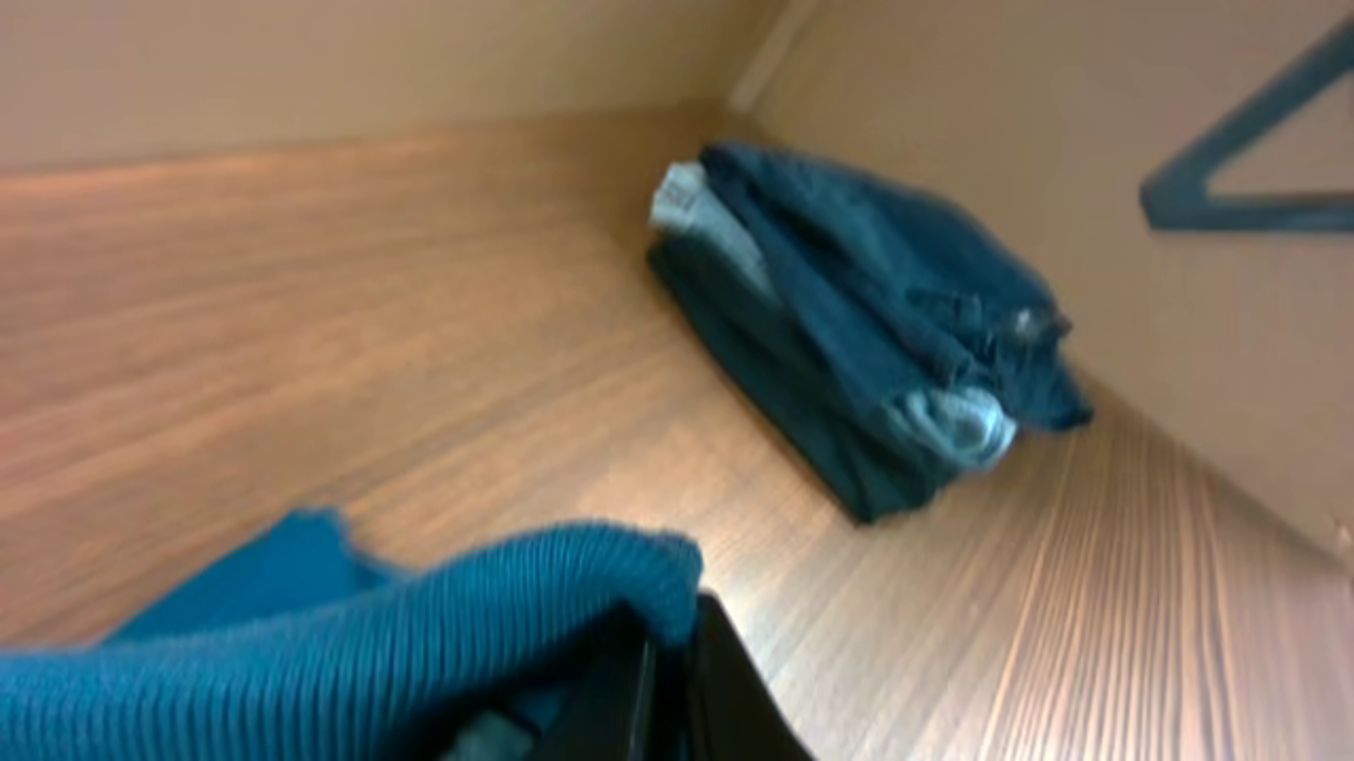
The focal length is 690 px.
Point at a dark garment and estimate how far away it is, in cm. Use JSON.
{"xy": [885, 478], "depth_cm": 40.6}
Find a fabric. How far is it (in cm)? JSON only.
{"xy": [307, 679], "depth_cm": 8.1}
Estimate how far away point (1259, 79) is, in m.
0.57
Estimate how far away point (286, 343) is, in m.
0.32
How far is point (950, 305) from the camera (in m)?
0.41
